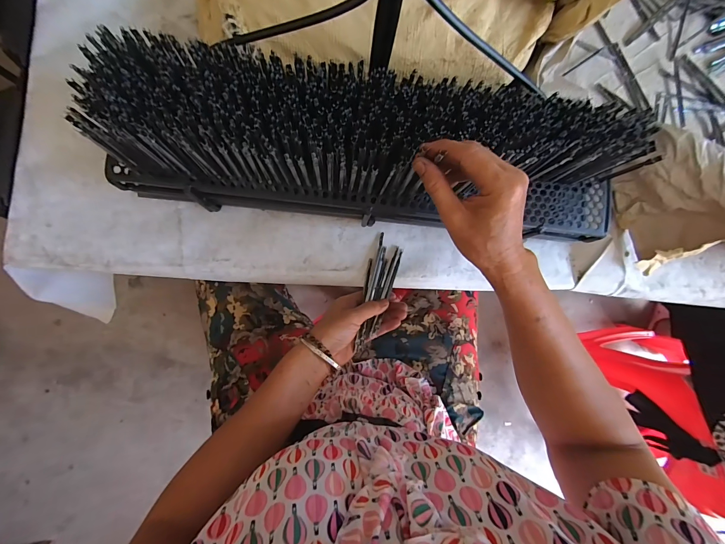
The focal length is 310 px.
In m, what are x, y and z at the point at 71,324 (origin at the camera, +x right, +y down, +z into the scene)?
(-0.909, 0.164, 0.966)

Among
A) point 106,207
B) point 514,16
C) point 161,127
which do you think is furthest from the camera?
point 106,207

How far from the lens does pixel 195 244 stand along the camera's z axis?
421 millimetres

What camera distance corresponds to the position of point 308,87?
0.980 ft

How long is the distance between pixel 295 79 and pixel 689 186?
510mm

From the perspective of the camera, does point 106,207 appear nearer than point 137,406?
Yes

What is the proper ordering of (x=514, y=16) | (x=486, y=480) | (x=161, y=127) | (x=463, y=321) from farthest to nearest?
(x=463, y=321) > (x=514, y=16) > (x=161, y=127) > (x=486, y=480)

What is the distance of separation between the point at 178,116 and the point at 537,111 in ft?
1.156

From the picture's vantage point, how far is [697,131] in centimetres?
52.3

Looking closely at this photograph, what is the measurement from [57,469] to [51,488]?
62mm

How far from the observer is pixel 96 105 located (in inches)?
11.39

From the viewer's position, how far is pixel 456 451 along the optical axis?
10.93 inches

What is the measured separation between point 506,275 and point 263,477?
0.857 ft

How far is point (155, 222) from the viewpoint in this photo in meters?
0.426

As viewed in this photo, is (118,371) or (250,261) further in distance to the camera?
(118,371)

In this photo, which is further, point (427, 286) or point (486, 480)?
point (427, 286)

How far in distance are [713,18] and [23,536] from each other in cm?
200.5

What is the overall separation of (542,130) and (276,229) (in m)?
0.336

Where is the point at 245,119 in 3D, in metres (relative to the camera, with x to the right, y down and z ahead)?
(-0.110, -0.143, 0.291)

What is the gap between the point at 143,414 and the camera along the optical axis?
0.953 m

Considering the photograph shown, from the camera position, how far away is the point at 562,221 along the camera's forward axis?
38.6cm

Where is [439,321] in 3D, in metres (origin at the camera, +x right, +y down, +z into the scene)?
(0.129, 0.082, 0.520)

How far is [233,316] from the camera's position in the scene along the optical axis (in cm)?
48.0
